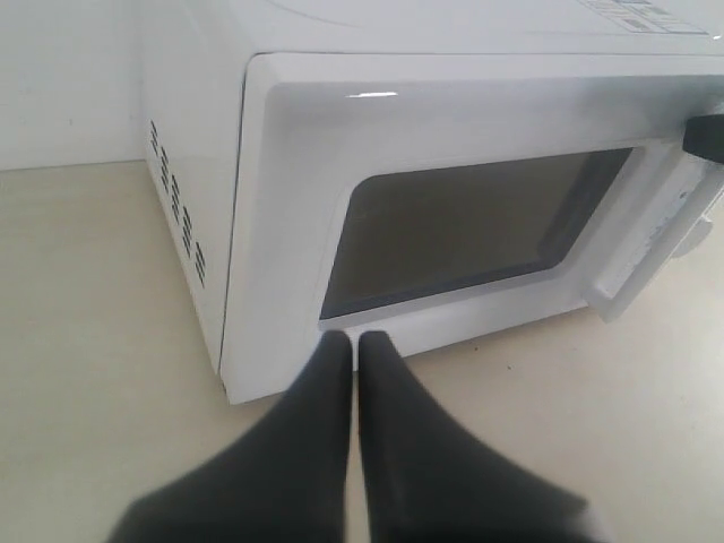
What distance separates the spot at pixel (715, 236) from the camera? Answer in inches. About 28.5 in.
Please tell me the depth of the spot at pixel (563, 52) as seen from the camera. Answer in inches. About 12.2 in.
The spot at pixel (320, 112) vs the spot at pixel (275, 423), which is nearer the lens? The spot at pixel (275, 423) is closest.
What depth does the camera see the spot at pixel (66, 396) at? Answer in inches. The depth is 15.1 in.
